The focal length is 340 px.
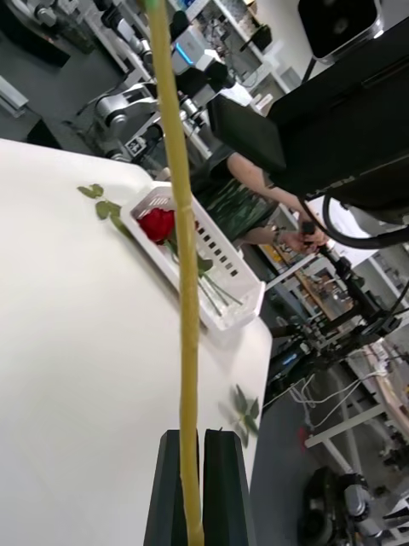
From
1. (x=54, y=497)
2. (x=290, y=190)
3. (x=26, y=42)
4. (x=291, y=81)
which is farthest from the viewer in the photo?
(x=291, y=81)

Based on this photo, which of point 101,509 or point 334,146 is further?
point 101,509

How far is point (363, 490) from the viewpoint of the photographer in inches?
80.04

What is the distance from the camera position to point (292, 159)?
201 mm

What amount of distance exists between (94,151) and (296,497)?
103.36 inches

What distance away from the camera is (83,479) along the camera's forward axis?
1.091 ft

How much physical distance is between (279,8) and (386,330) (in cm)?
553.8

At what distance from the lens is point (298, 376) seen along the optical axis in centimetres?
121.6

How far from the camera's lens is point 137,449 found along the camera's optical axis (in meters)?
0.408

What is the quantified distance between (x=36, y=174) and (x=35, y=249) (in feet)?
0.644

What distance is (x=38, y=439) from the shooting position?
323 millimetres

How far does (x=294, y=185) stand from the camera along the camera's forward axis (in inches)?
8.04

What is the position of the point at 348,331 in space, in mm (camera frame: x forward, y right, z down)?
(1239, 544, 217)

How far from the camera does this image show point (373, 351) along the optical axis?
3.160 metres

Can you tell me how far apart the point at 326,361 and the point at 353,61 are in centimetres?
116.6

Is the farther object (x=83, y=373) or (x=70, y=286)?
(x=70, y=286)

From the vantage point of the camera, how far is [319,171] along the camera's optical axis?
0.192 metres

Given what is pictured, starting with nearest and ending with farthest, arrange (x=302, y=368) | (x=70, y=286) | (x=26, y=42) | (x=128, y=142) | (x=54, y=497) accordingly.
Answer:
1. (x=54, y=497)
2. (x=70, y=286)
3. (x=302, y=368)
4. (x=128, y=142)
5. (x=26, y=42)

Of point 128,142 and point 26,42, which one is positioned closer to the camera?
point 128,142

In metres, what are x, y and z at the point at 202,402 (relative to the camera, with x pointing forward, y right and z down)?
(0.573, 0.000, 0.222)

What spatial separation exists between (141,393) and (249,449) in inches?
10.26

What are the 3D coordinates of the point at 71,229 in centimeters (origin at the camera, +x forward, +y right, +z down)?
(57.9, -22.8, -7.5)

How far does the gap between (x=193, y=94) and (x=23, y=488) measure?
7.174 feet
